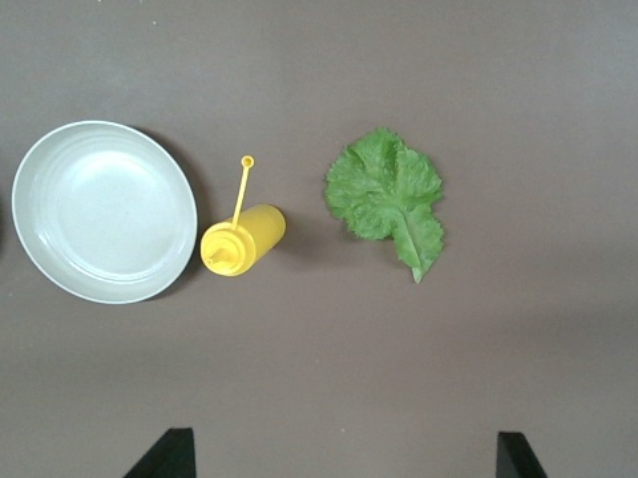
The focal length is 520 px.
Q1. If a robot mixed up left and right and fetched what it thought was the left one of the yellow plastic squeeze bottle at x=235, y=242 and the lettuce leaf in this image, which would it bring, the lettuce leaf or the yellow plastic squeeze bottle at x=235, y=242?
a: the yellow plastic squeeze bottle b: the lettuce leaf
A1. b

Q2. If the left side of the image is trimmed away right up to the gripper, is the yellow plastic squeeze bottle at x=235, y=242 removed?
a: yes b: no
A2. a

